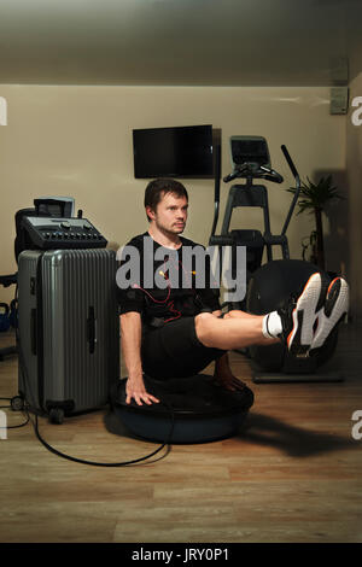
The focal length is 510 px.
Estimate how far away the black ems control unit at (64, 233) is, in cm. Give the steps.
Edge pixels: (21, 236), (106, 239)
Real span ~ 36.9 cm
Apparent span = sqrt((106 - 21)**2 + (239 - 236)**2) = 85 px
Depth = focal length * real span / apparent span = 510 * 36.9 / 85 = 221.4 cm
